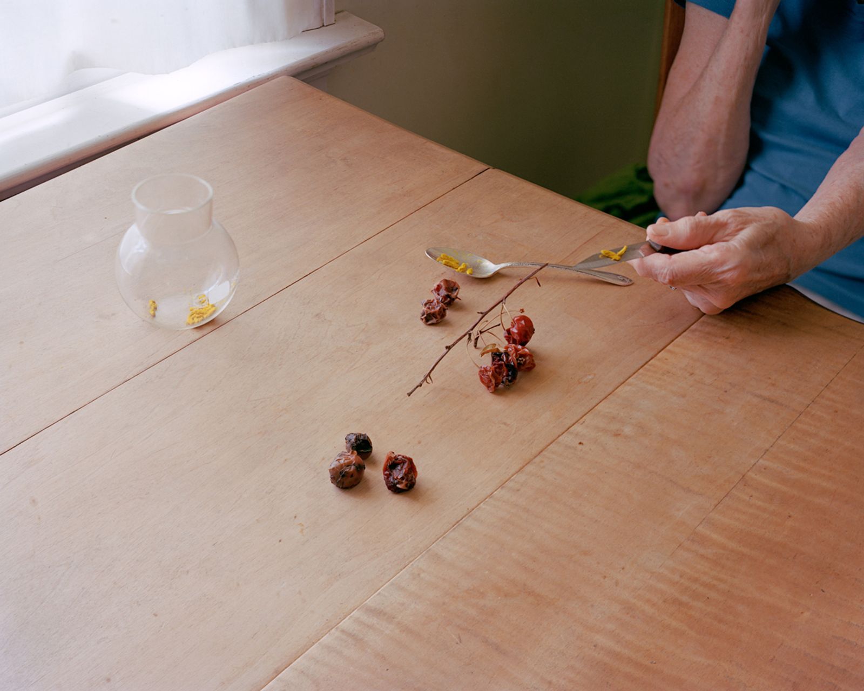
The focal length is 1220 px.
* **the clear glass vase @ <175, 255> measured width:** 9.2 cm
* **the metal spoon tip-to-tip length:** 17.2 cm
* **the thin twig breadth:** 0.4 cm
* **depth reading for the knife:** 101.2 cm
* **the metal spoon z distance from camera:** 101.2 cm
